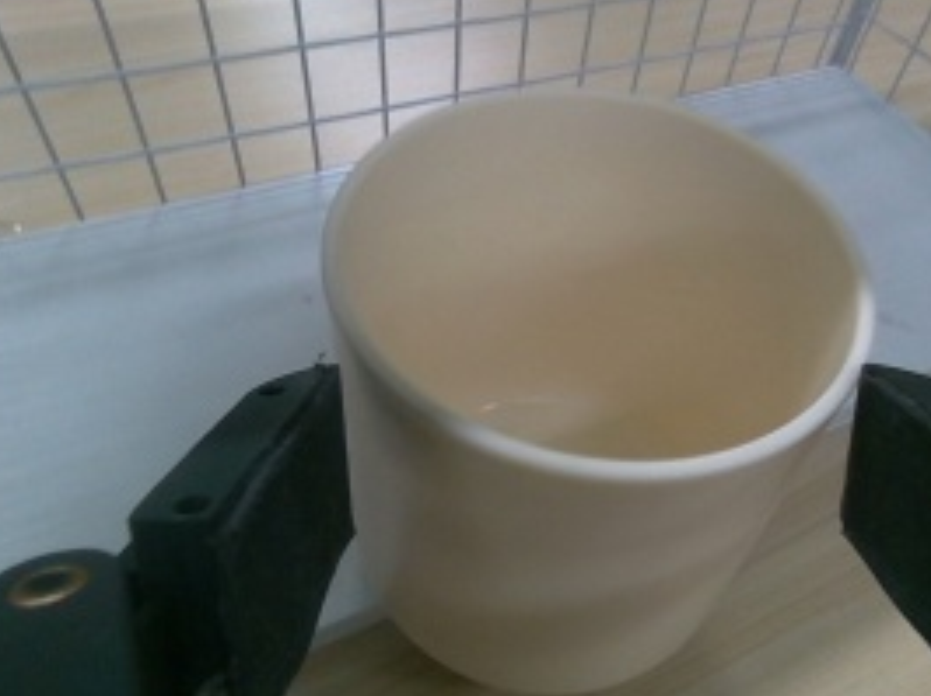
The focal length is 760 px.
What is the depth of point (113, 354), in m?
0.203
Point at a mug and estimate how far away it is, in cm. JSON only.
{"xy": [600, 295], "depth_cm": 17.5}
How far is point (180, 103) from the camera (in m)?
0.303
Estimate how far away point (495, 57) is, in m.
0.344
